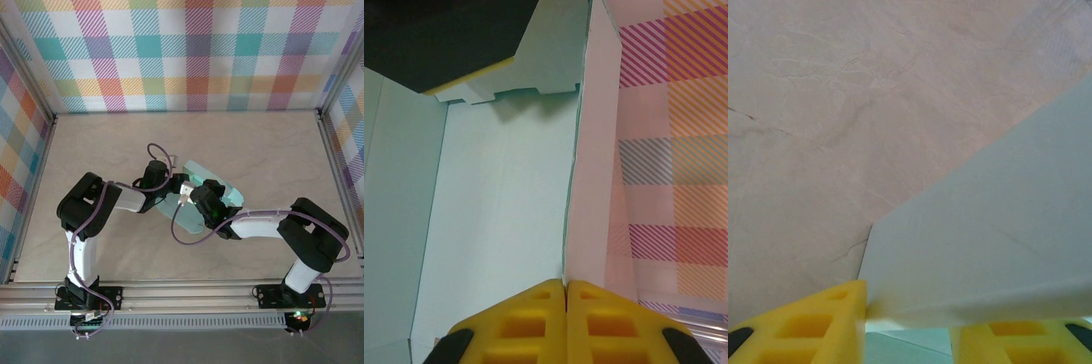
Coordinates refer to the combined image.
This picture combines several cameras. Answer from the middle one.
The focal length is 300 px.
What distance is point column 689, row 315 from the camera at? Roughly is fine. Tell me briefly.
Looks like 635 mm.
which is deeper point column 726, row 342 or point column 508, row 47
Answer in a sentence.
It's point column 726, row 342.
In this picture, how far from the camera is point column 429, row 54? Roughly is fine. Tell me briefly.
87 mm or so.
